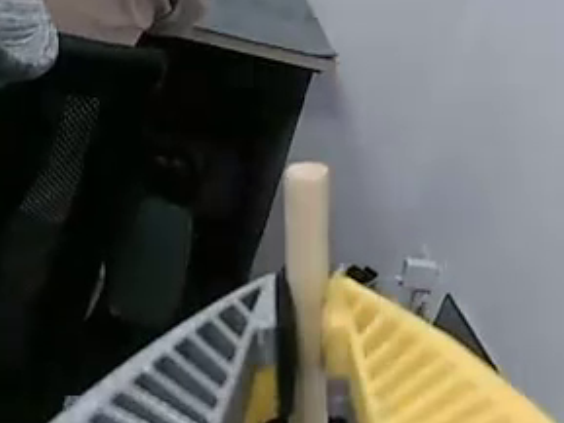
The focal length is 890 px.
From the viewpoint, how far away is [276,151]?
1.507 meters

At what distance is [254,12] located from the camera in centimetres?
148.7

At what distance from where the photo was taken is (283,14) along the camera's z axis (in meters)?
1.505

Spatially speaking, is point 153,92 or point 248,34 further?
point 248,34

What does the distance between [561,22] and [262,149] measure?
54.8 centimetres

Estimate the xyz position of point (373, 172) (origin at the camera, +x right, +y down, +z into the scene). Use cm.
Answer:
(16.5, -7.0, 158.7)

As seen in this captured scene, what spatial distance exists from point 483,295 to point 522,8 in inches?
17.11

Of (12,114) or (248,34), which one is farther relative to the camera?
(248,34)

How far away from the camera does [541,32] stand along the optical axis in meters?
1.241

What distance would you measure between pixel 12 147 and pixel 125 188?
8.1 centimetres

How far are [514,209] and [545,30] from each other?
26.2 centimetres

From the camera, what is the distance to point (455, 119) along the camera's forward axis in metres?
1.450

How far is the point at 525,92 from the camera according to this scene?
1.259 metres

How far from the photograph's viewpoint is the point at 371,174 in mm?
1589

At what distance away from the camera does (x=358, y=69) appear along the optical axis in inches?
60.10

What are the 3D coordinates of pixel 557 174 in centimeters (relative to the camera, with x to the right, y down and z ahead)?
(36.8, -4.9, 116.5)

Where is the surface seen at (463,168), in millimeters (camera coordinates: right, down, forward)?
(290, -68, 1400)

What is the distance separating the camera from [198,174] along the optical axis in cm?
155.1

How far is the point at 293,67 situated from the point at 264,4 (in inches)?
5.91

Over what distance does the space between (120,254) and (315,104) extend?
761 millimetres
